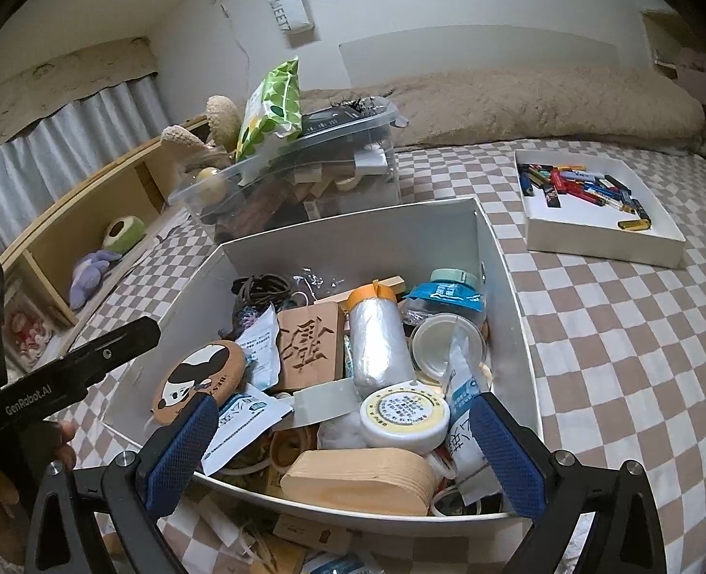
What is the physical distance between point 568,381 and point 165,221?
3.564 ft

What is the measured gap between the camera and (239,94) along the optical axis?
1.026 metres

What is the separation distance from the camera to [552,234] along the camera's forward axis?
318 millimetres

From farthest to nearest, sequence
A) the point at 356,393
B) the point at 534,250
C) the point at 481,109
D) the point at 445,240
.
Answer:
the point at 481,109
the point at 534,250
the point at 445,240
the point at 356,393

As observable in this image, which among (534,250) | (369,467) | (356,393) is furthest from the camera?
(534,250)

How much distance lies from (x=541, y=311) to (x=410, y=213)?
0.572 feet

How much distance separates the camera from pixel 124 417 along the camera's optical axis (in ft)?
0.612

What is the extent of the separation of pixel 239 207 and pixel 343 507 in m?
0.421

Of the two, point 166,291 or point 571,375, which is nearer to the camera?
point 571,375

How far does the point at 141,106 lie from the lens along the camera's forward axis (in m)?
0.917

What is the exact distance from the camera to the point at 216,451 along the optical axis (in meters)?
0.140

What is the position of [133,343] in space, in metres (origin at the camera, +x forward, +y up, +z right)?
(0.121, -0.027, -0.114)

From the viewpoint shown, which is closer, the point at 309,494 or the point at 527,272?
the point at 309,494

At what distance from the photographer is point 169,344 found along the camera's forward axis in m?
0.258

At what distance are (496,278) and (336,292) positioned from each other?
0.176 m

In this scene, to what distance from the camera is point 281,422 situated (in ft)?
0.554

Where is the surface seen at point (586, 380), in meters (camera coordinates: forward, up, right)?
(0.194, -0.078, 0.209)

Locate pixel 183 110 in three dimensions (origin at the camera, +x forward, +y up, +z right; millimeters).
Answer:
(1079, 873, -803)

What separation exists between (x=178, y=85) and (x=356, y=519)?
1.617 m

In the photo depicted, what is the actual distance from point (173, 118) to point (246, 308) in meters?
1.426

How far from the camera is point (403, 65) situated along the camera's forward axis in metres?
0.868

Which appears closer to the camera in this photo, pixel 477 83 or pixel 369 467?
pixel 369 467

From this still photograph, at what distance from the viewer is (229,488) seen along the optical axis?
0.349 feet
